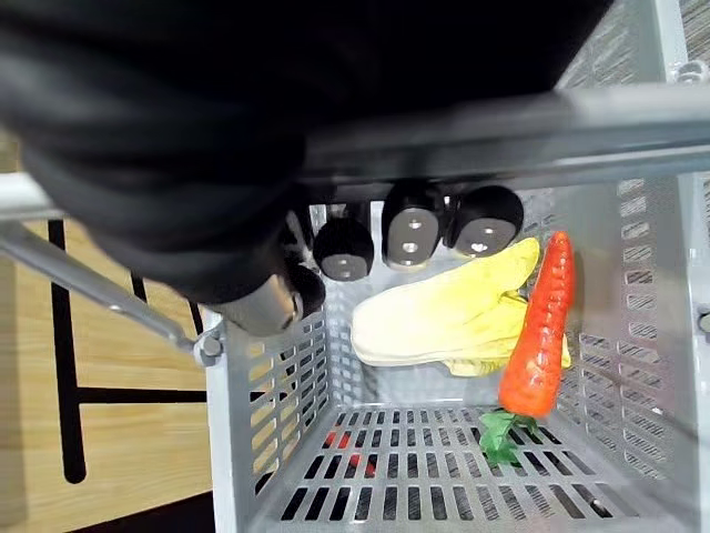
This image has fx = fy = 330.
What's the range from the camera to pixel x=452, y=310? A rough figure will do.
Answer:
about 31 cm
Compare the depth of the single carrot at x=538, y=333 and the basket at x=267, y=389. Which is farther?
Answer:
the single carrot
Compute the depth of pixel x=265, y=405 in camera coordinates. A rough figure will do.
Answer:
about 22 cm
